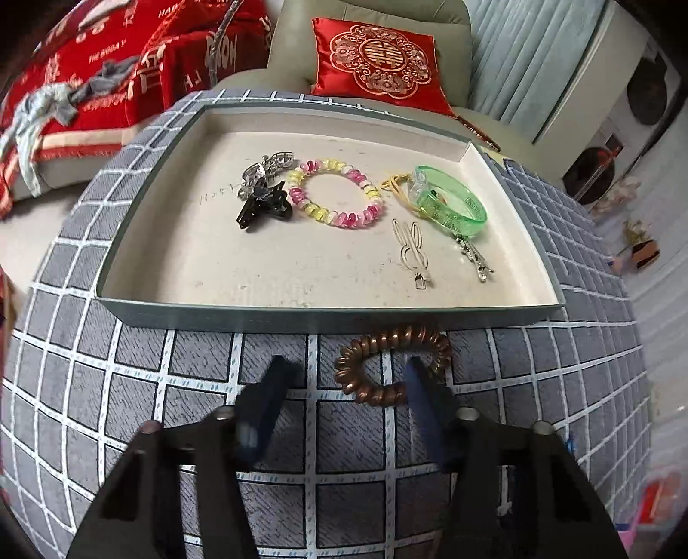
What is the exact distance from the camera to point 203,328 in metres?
0.118

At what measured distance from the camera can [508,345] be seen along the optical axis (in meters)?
0.160

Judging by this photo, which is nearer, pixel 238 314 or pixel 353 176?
pixel 238 314

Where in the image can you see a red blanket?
(93, 59)

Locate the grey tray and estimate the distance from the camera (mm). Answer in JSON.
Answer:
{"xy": [327, 316], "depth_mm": 112}

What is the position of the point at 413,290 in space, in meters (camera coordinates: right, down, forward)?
(0.041, -0.002, 0.160)

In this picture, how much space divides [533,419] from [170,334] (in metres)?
0.234

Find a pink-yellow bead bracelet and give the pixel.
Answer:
(333, 194)

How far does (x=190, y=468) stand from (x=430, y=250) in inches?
7.76

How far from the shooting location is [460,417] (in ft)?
0.243

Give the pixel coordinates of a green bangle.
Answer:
(452, 200)

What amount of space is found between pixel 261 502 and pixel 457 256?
197mm

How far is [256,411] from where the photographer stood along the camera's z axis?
77mm

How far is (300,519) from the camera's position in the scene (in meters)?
0.089

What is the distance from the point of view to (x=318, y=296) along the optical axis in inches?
5.70

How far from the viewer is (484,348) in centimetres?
15.4

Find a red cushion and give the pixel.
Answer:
(374, 65)

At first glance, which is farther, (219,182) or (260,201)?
(219,182)

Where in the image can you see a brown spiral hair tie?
(389, 366)

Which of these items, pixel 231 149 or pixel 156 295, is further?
pixel 231 149

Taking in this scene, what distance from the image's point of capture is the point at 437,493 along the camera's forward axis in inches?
4.16

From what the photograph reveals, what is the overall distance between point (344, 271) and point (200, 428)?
0.114m

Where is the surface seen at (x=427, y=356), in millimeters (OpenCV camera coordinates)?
(45, 36, 143)
